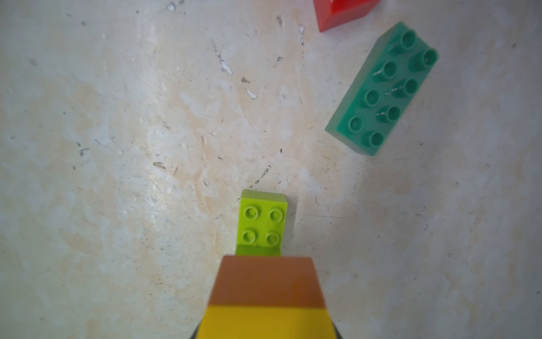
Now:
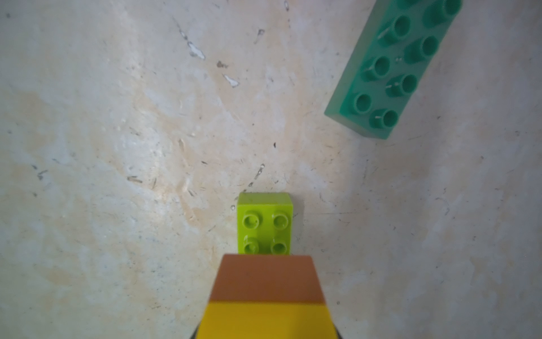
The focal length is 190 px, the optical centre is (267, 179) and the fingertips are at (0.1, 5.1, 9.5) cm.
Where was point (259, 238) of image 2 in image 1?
[256, 228]
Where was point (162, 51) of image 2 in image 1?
[198, 64]
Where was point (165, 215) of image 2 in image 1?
[180, 199]
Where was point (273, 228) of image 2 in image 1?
[269, 221]
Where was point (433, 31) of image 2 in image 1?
[415, 75]
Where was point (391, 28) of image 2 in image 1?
[382, 69]
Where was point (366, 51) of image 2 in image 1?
[362, 84]
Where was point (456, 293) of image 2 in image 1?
[432, 305]
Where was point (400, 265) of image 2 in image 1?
[382, 272]
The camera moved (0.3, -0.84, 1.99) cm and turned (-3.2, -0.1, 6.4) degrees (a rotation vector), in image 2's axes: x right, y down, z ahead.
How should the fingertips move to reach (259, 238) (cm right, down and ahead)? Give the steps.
In image 1: (256, 228)
Lens distortion: small
With the camera's turn undone = (256, 228) rotated by (3.2, 0.1, -6.4) degrees = (261, 218)
Disparity in y = 218 - 238 = -20 px
Pixels from centre = 218 - 179 = 39 px
Depth = (focal length * move down - pixels from centre * move ahead) / disparity = (190 * (-0.84) - 39 * 1.99) / (-20) = (-159.6 - 77.61) / (-20) = -237.21 / (-20) = 11.9 cm
Right of the camera ~ -0.5 cm
Down from the camera ~ 3.4 cm
Offset = (right, down, depth) - fingertips = (-0.5, 3.4, 11.9) - (0.1, 5.1, 9.5) = (-0.6, -1.7, 2.4) cm
Between the fingers? no
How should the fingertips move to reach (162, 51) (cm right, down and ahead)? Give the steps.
In image 1: (198, 64)
Lens distortion: small
With the camera's turn undone = (198, 64) rotated by (3.2, 0.1, -6.4) degrees = (183, 58)
Disparity in x = 183 - 162 = 21 px
Pixels from centre = 183 - 267 = -84 px
Depth = (focal length * move right - pixels from centre * move ahead) / disparity = (190 * 0.3 - (-84) * 1.99) / 21 = (57 - (-167.16)) / 21 = 224.16 / 21 = 10.7 cm
Right of the camera ~ -5.9 cm
Down from the camera ~ -6.7 cm
Offset = (right, down, depth) - fingertips = (-5.9, -6.7, 10.7) - (0.1, 5.1, 9.5) = (-6.0, -11.8, 1.2) cm
Between the fingers? no
